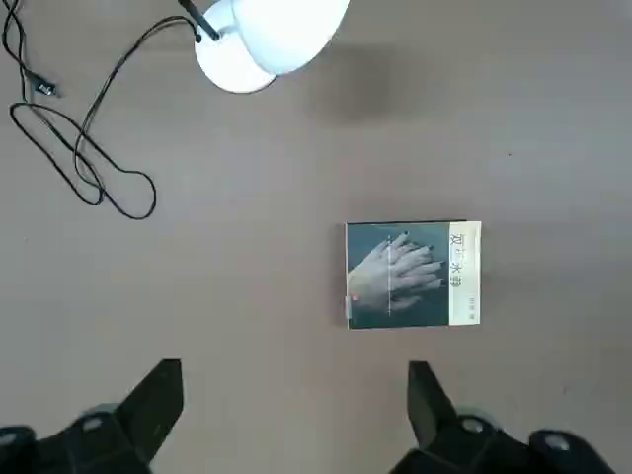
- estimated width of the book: 20.8 centimeters.
